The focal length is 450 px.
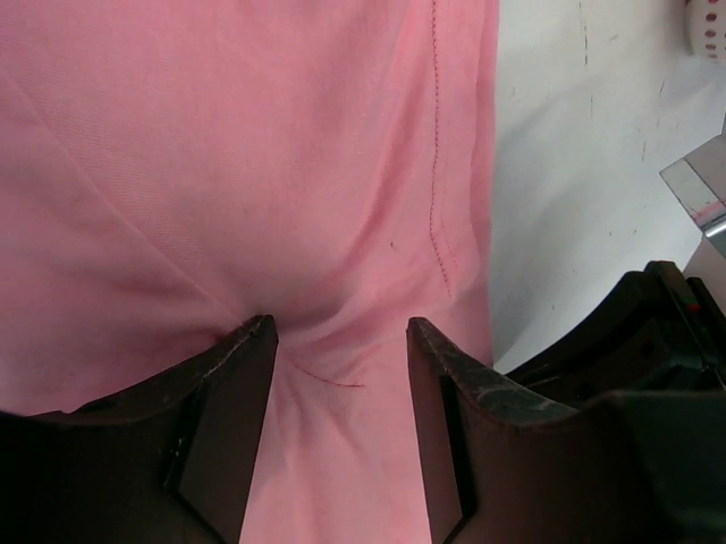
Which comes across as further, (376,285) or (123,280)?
(376,285)

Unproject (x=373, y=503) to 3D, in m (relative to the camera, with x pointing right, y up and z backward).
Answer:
(0.010, -0.112, -0.219)

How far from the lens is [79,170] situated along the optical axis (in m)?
0.103

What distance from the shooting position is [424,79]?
6.25 inches

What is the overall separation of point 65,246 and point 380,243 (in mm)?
100

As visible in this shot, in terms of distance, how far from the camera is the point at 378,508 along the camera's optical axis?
0.223m

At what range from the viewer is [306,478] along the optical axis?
7.13 inches

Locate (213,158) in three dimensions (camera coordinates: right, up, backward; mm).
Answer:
(-38, 32, -121)

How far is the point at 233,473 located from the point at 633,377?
0.521 ft

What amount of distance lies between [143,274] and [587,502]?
0.112 meters

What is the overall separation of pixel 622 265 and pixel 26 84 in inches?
15.50

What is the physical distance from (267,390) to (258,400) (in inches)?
0.42

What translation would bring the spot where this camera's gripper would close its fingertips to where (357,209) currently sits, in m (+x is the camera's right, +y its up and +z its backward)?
(0.007, 0.040, -0.005)

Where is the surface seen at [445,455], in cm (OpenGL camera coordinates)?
(1.7, -3.3, -8.3)

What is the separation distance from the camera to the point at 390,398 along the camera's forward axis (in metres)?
0.204

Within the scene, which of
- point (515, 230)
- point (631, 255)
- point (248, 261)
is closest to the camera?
point (248, 261)

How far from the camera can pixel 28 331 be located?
106mm

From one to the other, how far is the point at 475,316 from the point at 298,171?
0.438 ft

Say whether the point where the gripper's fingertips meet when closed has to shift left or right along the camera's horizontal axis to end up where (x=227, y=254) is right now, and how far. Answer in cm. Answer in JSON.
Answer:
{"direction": "left", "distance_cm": 3.2}

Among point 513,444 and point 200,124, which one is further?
point 200,124

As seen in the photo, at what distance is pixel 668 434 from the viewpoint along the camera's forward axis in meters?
0.033

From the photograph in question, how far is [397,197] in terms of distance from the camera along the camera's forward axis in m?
0.165

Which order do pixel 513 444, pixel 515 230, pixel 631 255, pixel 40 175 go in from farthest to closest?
pixel 631 255, pixel 515 230, pixel 40 175, pixel 513 444

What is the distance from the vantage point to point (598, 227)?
30.8 centimetres

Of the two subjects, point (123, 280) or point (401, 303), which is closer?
point (123, 280)

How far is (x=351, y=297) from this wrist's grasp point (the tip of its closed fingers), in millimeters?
18

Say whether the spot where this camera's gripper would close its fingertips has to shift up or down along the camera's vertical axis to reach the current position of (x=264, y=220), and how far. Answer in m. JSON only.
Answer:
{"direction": "up", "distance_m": 0.034}
